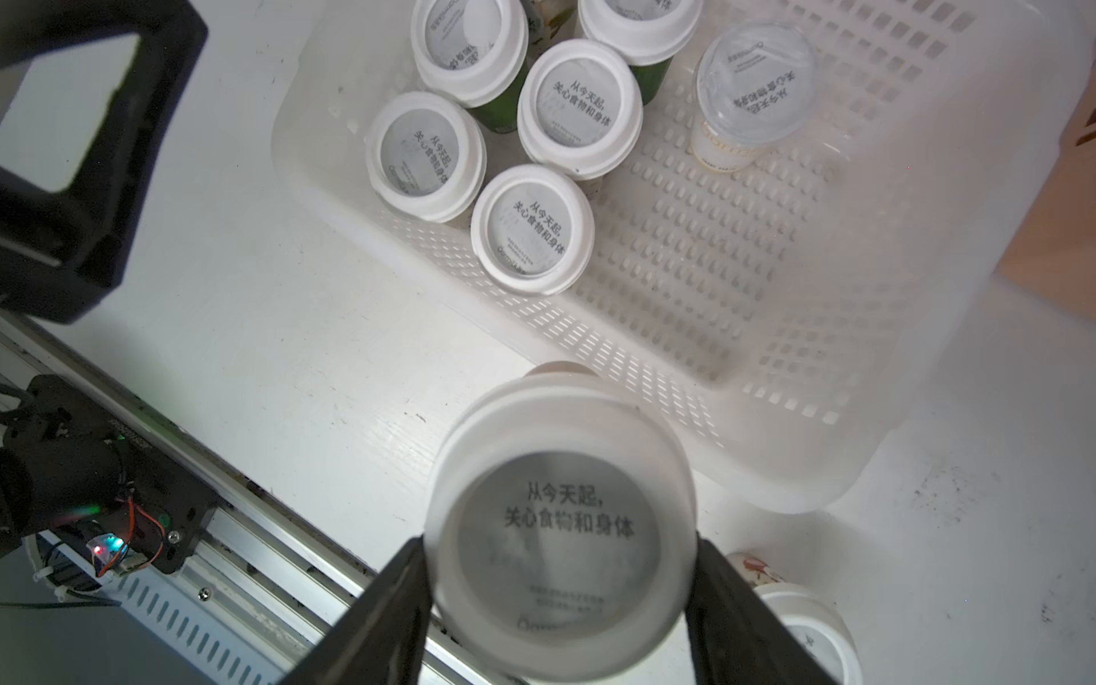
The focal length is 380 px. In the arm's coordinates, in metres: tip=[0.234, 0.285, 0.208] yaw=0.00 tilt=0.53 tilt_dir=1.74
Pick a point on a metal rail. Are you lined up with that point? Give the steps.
Metal rail: at (258, 544)
Where the gripper would land: (552, 559)
Gap right in the picture ≈ -0.262 m
Gap up in the picture ≈ -0.094 m, after correcting for the viewing angle (in raw pixels, the point is above the landing spot)
Picture right, in the arm's axes = (cos(yaw), sin(yaw)) = (cos(0.00), sin(0.00)) = (1.000, 0.000)
Picture up, in the arm's axes = (-sin(yaw), cos(yaw)) = (0.000, 1.000)
Move = gap right * picture right + gap up * picture up = -0.262 * (1.000, 0.000) + (-0.094) * (0.000, 1.000) = (-0.262, -0.094) m
Goal = tip + move = (0.234, 0.285) + (-0.262, -0.094) = (-0.028, 0.191) m
Length of the move = sqrt((-0.262)^2 + (-0.094)^2) = 0.278 m
Lined up (within 0.02 m)? 0.278 >= 0.02, so no
